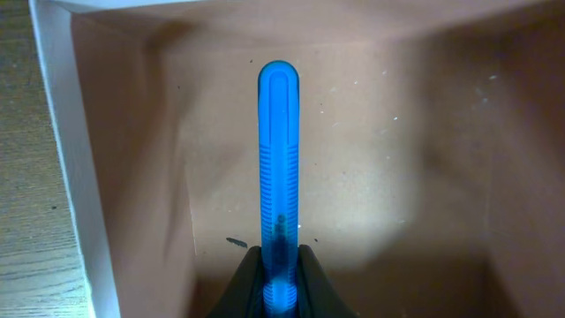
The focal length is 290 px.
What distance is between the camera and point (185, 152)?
178 millimetres

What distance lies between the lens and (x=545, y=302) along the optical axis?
14.0 cm

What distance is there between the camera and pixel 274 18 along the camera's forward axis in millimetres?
116

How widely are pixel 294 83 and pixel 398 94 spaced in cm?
11.8

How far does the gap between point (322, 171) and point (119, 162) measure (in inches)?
4.36

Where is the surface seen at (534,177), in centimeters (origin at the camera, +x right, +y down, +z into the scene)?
(12.7, 0.9, 14.4)

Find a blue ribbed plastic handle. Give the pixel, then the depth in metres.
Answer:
(278,151), 0.074 metres

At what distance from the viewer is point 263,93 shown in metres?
0.07

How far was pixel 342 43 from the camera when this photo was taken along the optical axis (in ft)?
0.53

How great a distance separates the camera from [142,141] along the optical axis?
0.13m

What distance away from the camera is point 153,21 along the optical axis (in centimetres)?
10.8

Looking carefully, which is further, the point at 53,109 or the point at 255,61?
the point at 255,61

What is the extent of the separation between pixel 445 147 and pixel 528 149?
0.04 metres

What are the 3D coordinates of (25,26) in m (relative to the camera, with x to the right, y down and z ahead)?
(-0.154, -0.079, 0.169)

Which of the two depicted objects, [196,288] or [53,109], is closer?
[53,109]

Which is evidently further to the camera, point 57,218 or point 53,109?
point 57,218

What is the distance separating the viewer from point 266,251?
81 mm
